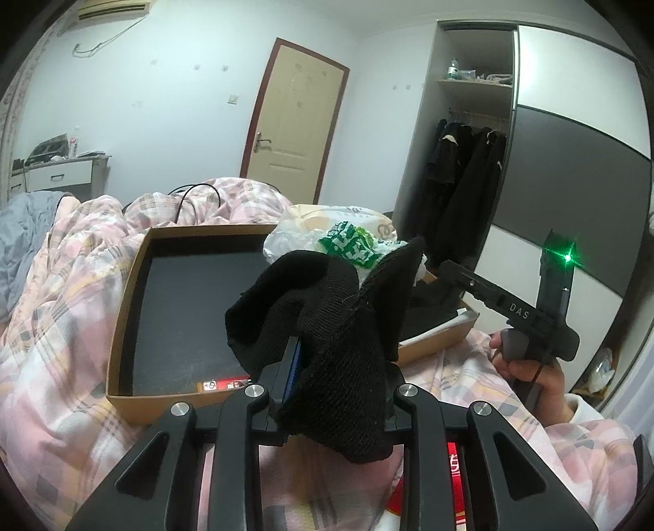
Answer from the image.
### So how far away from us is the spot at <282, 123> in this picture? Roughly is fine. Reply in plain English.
Maybe 195 cm.

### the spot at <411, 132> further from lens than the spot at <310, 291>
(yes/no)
Yes.

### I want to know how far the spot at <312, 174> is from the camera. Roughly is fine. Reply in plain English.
Approximately 240 cm.

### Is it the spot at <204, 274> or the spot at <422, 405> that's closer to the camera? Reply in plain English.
The spot at <422, 405> is closer to the camera.

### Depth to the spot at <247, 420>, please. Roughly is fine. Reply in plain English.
Depth: 6 cm.

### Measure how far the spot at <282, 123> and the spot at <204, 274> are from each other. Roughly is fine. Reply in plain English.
About 220 cm.

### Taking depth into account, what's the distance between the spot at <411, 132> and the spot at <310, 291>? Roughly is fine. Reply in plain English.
I get 209 cm.

